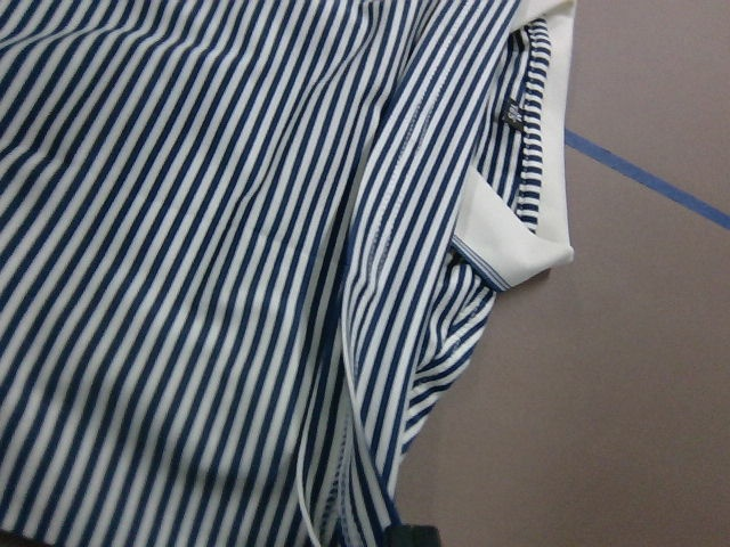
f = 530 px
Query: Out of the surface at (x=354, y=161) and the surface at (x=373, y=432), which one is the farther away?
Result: The surface at (x=354, y=161)
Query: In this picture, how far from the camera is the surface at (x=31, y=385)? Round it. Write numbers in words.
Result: Seventeen centimetres
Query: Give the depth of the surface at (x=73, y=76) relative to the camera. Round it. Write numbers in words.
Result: Twenty centimetres
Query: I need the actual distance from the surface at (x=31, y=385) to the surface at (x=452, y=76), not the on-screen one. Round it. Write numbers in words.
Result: Twenty-two centimetres
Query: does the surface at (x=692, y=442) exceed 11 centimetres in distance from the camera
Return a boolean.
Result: True
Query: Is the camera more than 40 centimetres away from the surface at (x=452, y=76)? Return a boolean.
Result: False
